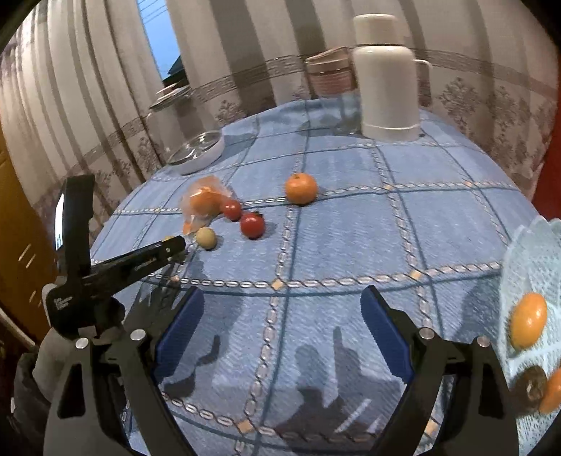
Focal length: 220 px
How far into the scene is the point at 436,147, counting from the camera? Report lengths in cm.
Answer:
29.7
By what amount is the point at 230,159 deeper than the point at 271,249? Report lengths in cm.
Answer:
21.6
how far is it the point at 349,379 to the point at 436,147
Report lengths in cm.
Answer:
37.5
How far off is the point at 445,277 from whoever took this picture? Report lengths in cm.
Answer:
15.1
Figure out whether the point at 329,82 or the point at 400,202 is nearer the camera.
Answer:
point at 400,202
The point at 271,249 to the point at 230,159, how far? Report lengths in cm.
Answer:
29.2
